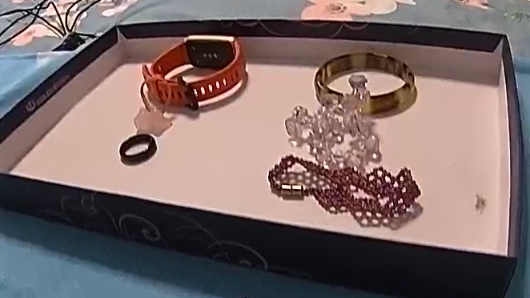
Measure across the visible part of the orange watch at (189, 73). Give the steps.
Actual span ≈ 6.8 cm
Edge pixels: (150, 93), (242, 48)
Span in pixels = sqrt((242 - 150)^2 + (93 - 48)^2) = 102 px
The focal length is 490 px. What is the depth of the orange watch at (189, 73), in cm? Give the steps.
Distance from the camera = focal length * actual span / span in pixels = 490 * 6.8 / 102 = 32.7 cm
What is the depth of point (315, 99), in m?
0.291
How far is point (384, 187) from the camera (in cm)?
22.1
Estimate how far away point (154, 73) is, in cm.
32.8
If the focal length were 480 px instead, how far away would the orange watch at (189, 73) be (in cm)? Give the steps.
Distance from the camera = focal length * actual span / span in pixels = 480 * 6.8 / 102 = 32.0 cm
